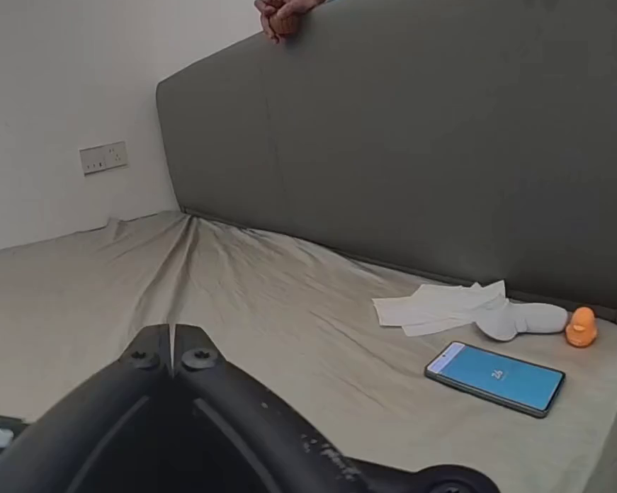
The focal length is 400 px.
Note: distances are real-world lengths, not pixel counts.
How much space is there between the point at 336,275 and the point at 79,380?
482 mm

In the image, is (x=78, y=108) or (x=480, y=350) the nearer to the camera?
(x=480, y=350)

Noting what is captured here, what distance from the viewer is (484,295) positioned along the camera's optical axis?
1.945ft

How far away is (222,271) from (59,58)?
1.009 meters

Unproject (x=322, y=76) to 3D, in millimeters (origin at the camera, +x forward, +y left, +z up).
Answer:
(703, -37, 306)

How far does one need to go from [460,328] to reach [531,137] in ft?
0.877

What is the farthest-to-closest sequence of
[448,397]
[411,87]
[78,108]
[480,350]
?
[78,108], [411,87], [480,350], [448,397]

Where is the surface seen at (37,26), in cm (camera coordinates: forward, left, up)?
(102.1, 92.3, 75.7)

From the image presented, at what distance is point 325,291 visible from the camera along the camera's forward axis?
2.380 feet

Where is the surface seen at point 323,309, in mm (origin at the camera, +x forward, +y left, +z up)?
(667, -27, -102)

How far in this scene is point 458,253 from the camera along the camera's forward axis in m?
0.636

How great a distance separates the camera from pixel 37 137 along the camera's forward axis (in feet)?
3.682

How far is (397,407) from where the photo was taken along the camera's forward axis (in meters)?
0.438

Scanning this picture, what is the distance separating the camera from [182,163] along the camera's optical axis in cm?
132.2

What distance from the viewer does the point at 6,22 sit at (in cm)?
94.2

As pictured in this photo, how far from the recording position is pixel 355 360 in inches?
20.83

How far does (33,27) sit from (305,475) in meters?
1.548

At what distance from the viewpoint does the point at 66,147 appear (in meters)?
1.199

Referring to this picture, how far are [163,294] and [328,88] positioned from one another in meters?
0.505

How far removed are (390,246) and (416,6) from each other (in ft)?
1.327

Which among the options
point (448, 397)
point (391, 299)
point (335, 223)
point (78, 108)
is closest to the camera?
point (448, 397)

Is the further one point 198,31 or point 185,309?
point 198,31

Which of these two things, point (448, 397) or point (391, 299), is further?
point (391, 299)
